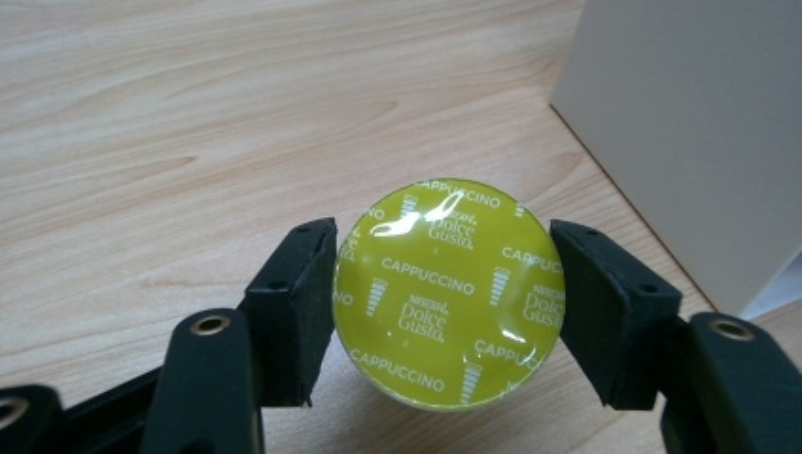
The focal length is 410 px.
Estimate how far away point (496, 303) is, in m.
0.09
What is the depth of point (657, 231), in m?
0.16
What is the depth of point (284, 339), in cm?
7.1
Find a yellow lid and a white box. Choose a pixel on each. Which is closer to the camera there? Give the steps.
Yellow lid: pixel (449, 288), depth ≈ 8.7 cm
White box: pixel (678, 97), depth ≈ 13.8 cm
Comparison: 8.7 < 13.8
Closer: yellow lid
